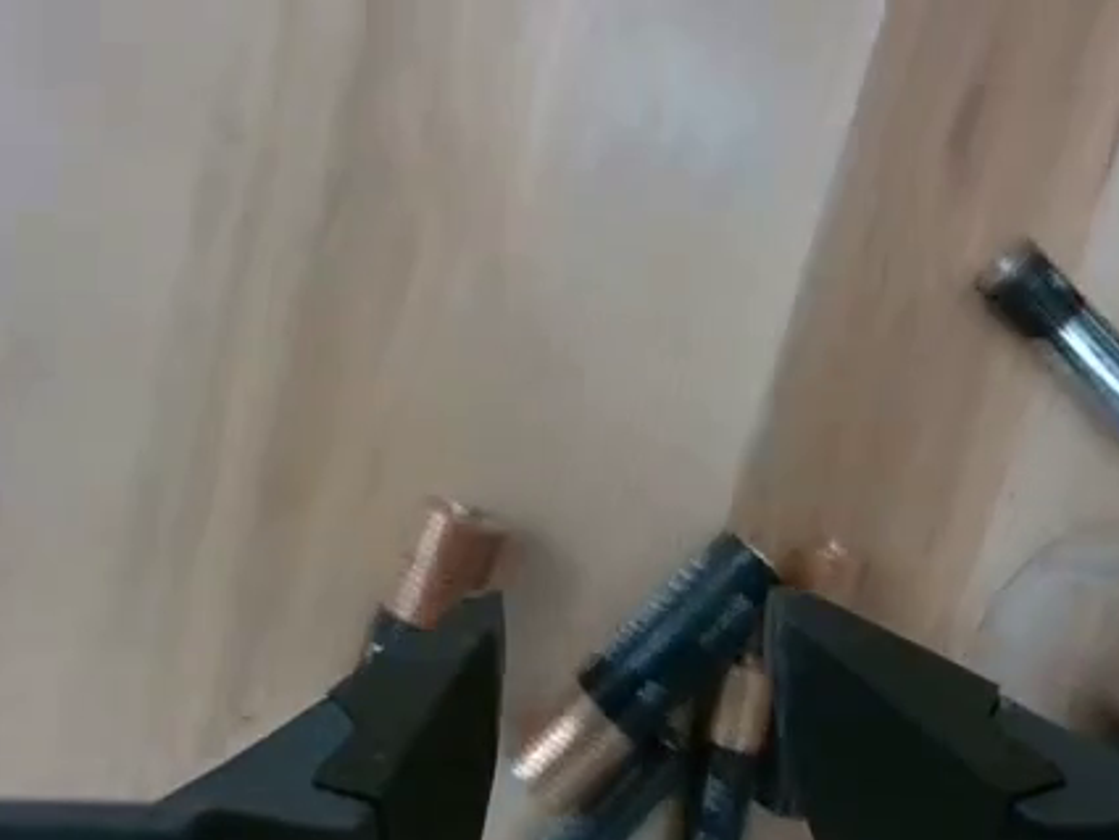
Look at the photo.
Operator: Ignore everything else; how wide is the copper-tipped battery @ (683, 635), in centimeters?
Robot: Maybe 1.3 centimeters.
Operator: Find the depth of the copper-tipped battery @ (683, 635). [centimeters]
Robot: Depth: 12.5 centimeters.
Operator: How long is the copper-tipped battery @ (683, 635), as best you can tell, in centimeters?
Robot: Approximately 5.0 centimeters.
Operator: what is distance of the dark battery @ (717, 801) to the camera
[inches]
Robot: Looks like 5.2 inches.
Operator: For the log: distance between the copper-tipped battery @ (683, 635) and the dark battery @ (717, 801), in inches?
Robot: It's about 1.1 inches.
